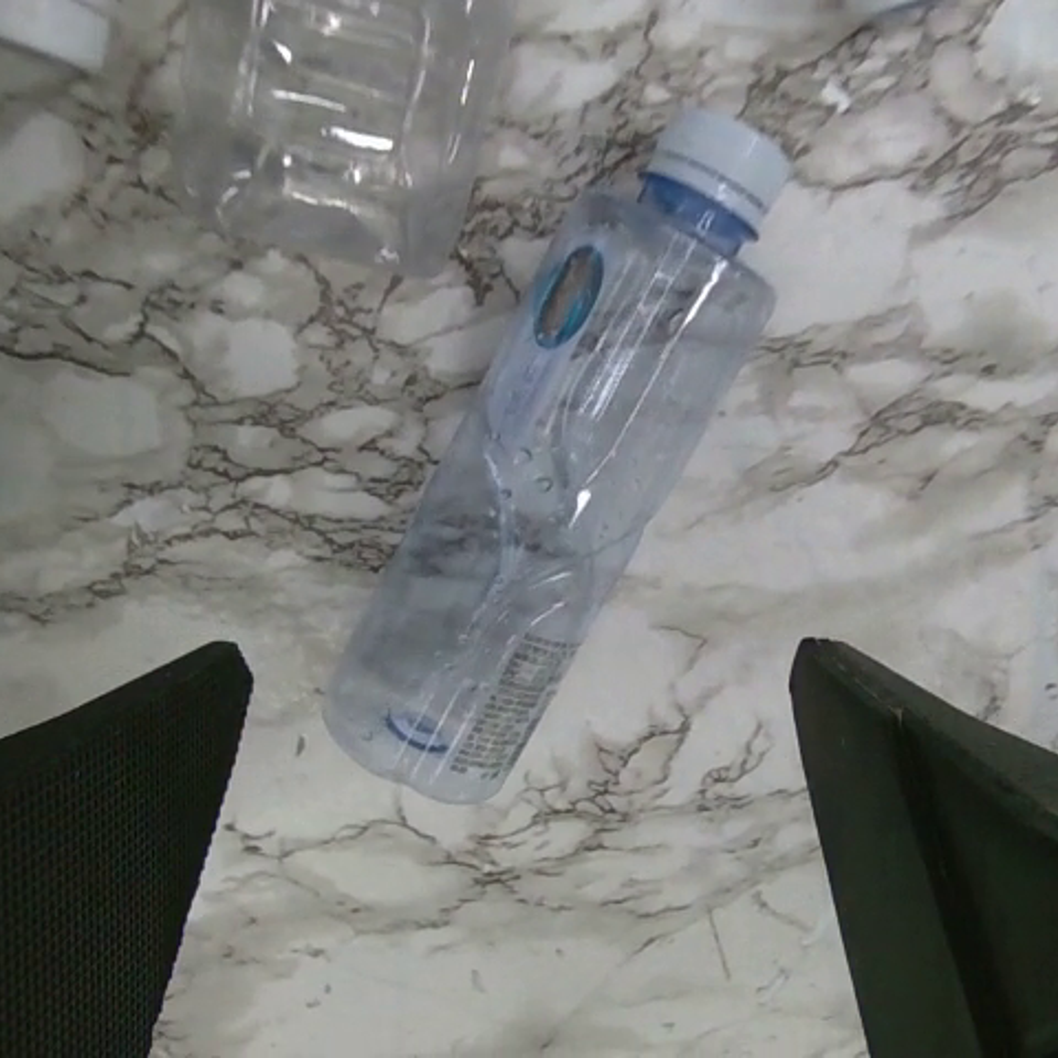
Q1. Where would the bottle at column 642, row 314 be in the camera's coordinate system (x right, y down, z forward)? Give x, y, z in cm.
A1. (1.8, -5.4, 22.6)

